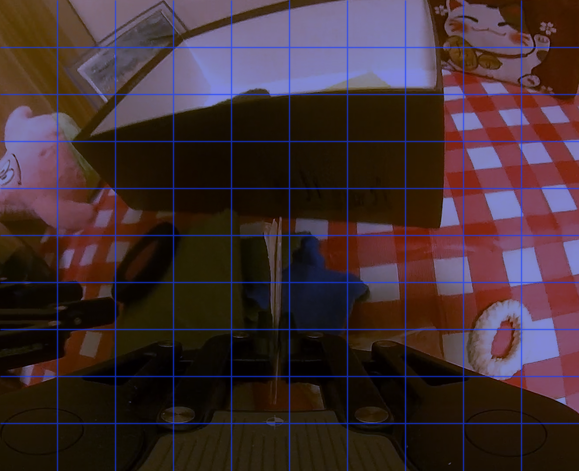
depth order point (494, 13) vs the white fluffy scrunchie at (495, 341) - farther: point (494, 13)
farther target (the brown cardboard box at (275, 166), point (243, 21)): point (243, 21)
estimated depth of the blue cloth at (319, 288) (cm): 20
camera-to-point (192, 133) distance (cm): 22
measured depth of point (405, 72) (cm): 36
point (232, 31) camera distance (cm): 38
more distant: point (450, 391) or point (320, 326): point (320, 326)
